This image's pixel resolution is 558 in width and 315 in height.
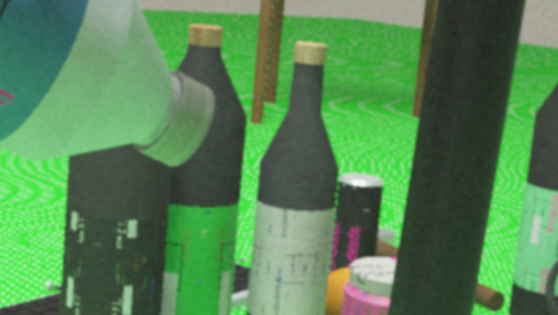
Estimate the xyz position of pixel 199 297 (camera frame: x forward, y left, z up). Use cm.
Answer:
(100.9, 7.1, -12.6)

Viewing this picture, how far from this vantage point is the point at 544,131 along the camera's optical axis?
122.4 centimetres

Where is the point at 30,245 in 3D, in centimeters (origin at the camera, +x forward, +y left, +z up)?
(138.4, 30.7, -10.9)

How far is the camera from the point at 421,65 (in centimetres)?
285.0

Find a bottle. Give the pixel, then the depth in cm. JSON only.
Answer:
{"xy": [112, 272], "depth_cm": 92.9}

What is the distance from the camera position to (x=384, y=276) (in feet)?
2.948

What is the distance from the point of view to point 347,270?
1159 millimetres

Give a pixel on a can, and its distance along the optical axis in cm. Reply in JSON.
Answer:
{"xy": [356, 219], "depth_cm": 129.2}

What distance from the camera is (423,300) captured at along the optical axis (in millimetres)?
650

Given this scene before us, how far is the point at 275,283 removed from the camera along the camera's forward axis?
1051mm

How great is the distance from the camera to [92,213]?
92.3 cm

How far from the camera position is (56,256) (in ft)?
4.422
